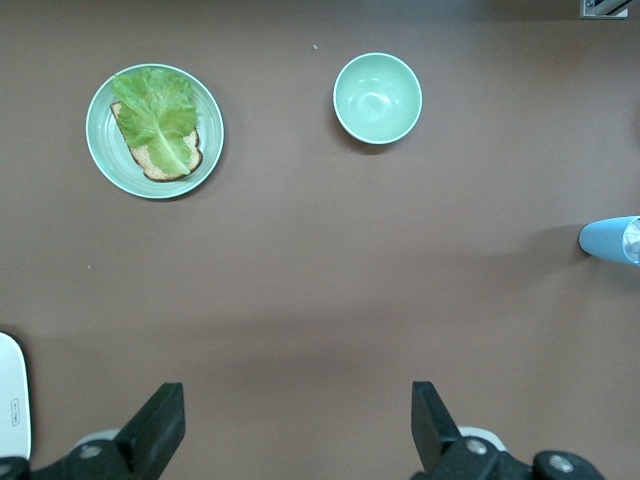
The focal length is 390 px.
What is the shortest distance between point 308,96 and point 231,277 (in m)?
0.314

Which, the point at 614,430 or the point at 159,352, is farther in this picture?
the point at 614,430

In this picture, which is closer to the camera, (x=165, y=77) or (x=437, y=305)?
(x=165, y=77)

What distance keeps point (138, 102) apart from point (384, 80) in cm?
36.9

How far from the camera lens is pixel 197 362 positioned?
0.623 m

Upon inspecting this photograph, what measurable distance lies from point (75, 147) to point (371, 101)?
46.2 centimetres

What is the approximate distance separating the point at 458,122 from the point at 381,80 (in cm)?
14.9

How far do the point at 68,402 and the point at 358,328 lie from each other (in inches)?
18.75

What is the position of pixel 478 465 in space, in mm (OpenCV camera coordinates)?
(39, 55, 96)

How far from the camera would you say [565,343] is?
679mm

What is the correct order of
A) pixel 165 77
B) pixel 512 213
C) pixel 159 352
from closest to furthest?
pixel 165 77 < pixel 159 352 < pixel 512 213

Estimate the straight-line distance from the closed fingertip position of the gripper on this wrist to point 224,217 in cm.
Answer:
48.5

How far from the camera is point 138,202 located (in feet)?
1.975

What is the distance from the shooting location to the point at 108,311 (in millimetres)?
606

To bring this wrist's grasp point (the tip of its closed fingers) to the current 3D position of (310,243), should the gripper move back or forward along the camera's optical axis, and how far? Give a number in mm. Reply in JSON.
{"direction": "forward", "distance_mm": 464}

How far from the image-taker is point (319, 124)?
2.033 feet

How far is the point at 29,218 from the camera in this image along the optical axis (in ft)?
1.931

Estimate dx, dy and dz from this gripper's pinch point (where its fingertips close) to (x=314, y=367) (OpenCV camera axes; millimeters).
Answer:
(-4, 141, 476)

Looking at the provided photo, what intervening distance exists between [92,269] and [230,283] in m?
0.214

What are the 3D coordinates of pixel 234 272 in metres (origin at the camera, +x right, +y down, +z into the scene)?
(-0.142, 0.045, 0.620)

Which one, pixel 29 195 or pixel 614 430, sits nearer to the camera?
pixel 29 195

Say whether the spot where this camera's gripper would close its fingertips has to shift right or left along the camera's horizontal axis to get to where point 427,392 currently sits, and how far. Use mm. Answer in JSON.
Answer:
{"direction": "right", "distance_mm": 47}

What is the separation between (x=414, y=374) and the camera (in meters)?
0.656

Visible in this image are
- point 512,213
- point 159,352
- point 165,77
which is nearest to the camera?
point 165,77

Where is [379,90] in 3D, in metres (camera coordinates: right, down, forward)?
(0.088, -0.241, 0.605)

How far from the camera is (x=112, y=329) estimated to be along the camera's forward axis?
0.608m

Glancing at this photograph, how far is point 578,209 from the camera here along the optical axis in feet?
2.189
